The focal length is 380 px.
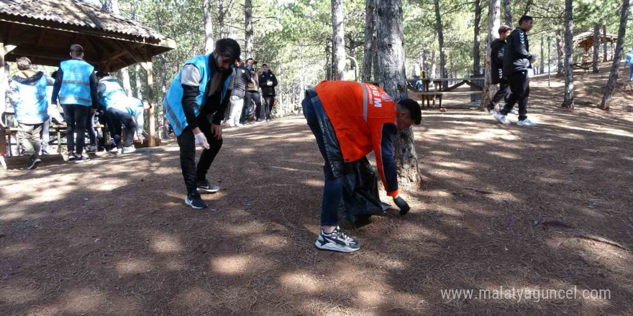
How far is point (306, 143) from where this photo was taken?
6.28m

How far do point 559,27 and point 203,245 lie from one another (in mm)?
34466

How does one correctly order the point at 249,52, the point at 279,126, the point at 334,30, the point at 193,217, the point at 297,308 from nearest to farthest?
the point at 297,308 < the point at 193,217 < the point at 279,126 < the point at 334,30 < the point at 249,52

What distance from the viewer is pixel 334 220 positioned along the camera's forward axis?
3.00 m

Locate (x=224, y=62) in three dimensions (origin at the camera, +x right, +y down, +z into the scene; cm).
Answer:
(-85, -88, 350)

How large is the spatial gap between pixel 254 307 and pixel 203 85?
6.83ft

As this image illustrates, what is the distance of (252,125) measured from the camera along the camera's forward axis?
1105cm

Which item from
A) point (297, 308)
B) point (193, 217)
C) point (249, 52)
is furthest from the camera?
point (249, 52)

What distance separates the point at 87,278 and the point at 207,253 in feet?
2.73

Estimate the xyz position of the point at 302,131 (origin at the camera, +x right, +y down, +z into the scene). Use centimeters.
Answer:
(-27, -51, 741)

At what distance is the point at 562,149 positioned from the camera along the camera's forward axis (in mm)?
5184

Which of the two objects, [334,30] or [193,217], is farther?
[334,30]

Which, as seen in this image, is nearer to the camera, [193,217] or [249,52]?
[193,217]

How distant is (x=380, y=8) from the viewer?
12.9 ft

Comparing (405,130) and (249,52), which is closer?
(405,130)

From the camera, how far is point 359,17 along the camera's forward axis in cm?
2122

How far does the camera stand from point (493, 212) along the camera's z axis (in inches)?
139

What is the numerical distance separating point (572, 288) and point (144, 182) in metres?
4.57

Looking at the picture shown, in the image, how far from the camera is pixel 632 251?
9.32 feet

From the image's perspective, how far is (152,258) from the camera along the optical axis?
116 inches

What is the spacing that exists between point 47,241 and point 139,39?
21.8 feet

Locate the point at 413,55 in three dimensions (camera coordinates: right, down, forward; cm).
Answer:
(1206, -1278, 4738)

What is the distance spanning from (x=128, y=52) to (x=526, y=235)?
937cm
